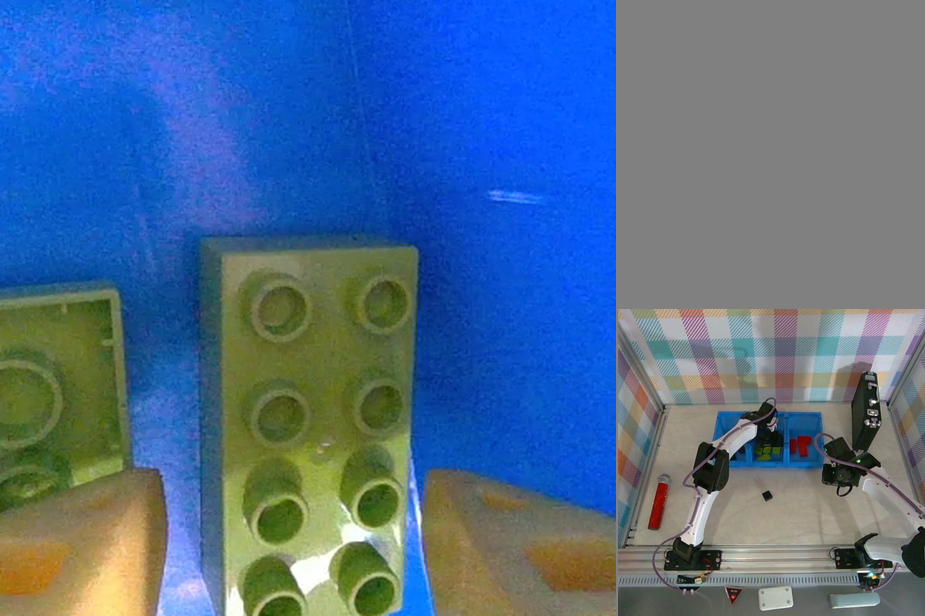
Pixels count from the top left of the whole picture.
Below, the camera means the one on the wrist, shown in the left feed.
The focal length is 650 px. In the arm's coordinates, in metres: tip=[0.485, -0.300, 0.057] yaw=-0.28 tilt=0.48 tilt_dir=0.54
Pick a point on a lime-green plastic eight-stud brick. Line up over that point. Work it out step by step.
Lime-green plastic eight-stud brick: at (306, 425)
Where the gripper would land: (279, 487)
Offset right in the image ~ 0.005 m
Offset up in the image ~ 0.010 m
Image right, in the arm's axes = (cos(yaw), sin(yaw)) = (cos(-0.28), sin(-0.28)) = (0.961, -0.276)
Image up, in the arm's axes = (-sin(yaw), cos(yaw)) = (0.276, 0.961)
Move = offset right * image right + offset up * image up = 0.005 * (0.961, -0.276) + 0.010 * (0.276, 0.961) = (0.008, 0.008) m
New position = tip + move = (0.485, -0.300) + (0.008, 0.008) = (0.493, -0.292) m
Distance to move = sqrt(0.008**2 + 0.008**2) = 0.011 m
Lined up to begin with (within 0.02 m)? 0.011 < 0.02, so yes
